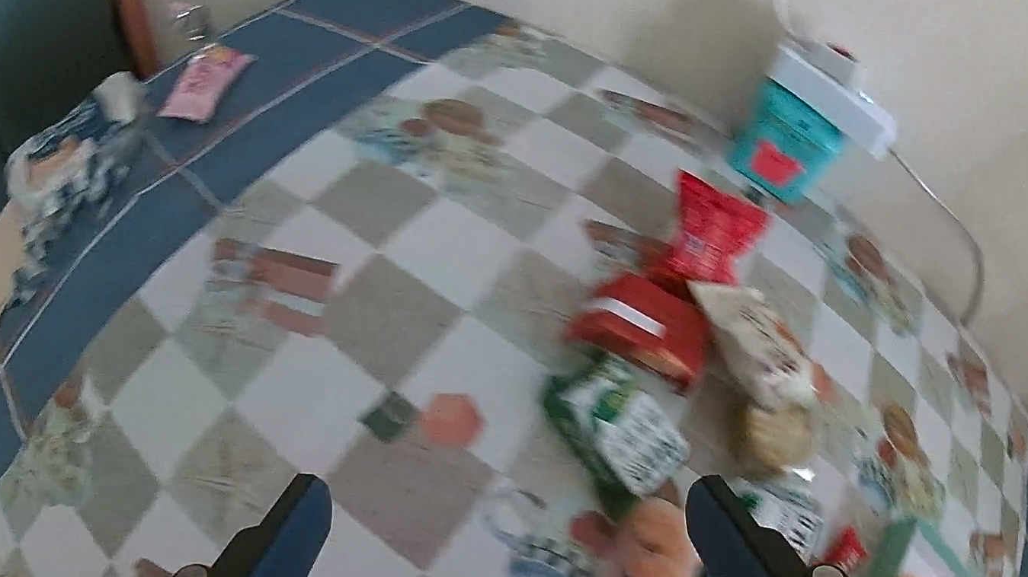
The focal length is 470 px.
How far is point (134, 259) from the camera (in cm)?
24.3
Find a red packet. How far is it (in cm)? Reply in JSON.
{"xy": [642, 326], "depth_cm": 23.9}
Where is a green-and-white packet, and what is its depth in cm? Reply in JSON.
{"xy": [614, 429], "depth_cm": 21.5}
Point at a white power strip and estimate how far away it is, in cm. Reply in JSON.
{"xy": [834, 97], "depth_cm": 25.5}
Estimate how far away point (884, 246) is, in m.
0.354
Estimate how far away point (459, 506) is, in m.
0.215
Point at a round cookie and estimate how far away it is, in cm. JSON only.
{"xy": [770, 433], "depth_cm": 22.9}
